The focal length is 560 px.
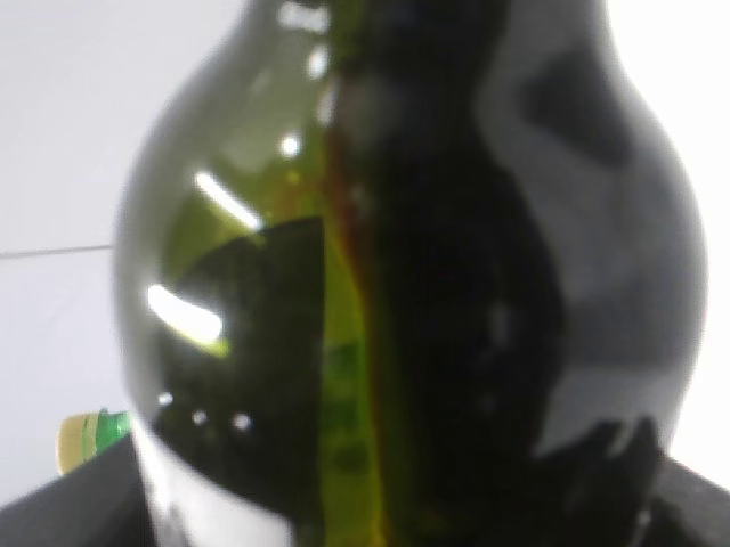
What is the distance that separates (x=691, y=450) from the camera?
0.602ft

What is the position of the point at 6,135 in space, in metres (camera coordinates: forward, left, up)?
(0.359, 0.231, 0.078)

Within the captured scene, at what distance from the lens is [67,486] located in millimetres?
73

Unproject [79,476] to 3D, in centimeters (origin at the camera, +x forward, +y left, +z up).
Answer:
(7.6, 3.9, -2.9)

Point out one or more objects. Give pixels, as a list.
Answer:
- bottle [411, 285]

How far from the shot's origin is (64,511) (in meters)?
0.067

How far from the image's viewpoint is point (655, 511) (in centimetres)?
6.9

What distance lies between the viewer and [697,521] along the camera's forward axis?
6.6 cm

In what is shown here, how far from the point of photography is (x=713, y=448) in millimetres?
175

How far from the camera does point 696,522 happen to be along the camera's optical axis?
0.216 feet

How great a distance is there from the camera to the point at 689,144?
0.593ft
